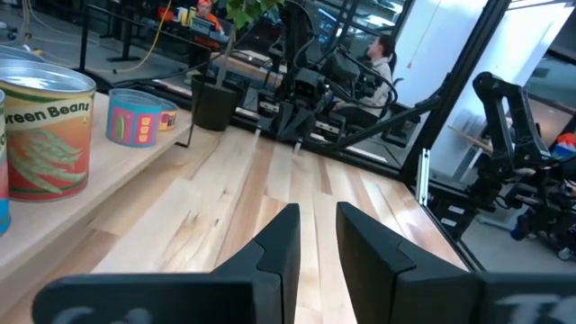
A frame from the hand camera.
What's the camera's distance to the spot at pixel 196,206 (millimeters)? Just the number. 389
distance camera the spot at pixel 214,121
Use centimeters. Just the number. 65.0
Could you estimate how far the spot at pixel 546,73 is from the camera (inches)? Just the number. 123.7
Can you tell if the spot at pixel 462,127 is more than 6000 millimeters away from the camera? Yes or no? no
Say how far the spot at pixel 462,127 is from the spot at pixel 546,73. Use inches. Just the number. 48.6
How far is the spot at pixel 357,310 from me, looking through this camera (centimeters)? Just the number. 8.2
